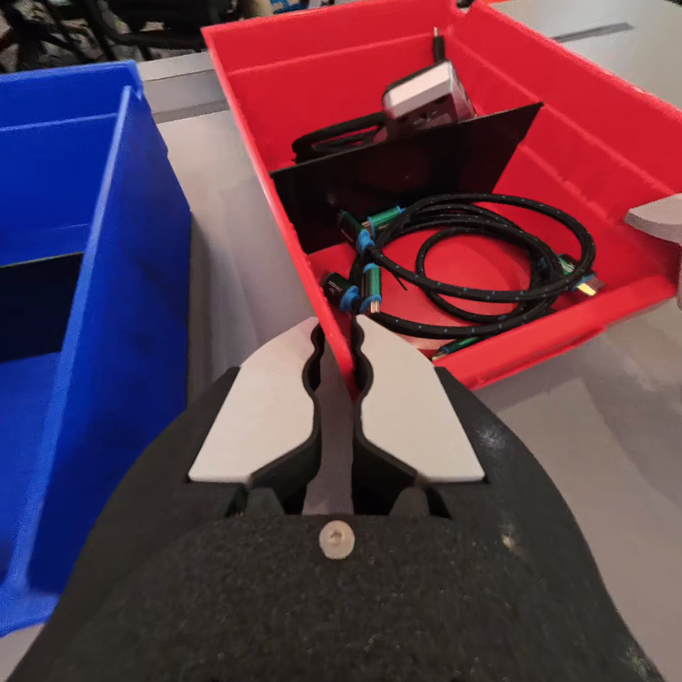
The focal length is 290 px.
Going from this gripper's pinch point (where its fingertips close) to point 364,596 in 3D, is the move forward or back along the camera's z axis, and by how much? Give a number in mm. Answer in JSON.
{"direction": "back", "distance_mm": 100}

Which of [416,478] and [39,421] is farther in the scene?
[39,421]

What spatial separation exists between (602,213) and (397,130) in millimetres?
145

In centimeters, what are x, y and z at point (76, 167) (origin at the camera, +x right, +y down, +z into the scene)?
(-21.0, -13.8, 22.7)

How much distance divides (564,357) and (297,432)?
210mm

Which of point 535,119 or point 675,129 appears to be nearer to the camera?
point 675,129

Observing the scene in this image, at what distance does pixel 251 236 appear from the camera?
260mm

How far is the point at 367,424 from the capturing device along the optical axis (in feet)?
0.245

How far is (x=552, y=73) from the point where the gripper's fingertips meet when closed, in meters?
0.229

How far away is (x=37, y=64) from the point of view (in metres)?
1.818

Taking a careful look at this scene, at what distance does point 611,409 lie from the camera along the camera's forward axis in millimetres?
182

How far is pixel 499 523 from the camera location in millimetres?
55

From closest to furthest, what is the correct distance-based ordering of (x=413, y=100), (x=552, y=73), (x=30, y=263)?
(x=30, y=263)
(x=413, y=100)
(x=552, y=73)

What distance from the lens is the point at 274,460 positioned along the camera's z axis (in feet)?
0.216

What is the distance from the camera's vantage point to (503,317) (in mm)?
191

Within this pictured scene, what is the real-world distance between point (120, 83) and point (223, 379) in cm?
24.5

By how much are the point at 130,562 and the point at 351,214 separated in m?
0.222

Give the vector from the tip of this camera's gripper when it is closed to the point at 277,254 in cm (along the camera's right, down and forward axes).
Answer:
(-5.4, -6.6, 10.6)

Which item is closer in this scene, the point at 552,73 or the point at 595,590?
the point at 595,590

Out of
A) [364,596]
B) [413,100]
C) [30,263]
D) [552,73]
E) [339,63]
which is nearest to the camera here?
[364,596]

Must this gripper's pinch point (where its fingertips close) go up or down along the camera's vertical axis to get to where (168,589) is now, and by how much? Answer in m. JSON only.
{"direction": "down", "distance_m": 0.047}

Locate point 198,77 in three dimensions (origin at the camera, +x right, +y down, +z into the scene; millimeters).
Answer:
(-201, -371, 404)

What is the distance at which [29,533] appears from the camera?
74 millimetres

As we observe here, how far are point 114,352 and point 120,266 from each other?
43mm

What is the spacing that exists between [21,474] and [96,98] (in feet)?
0.828

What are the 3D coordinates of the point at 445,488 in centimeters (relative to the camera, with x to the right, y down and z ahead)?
(2.2, 3.1, 6.1)

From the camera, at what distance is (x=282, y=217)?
5.03 inches
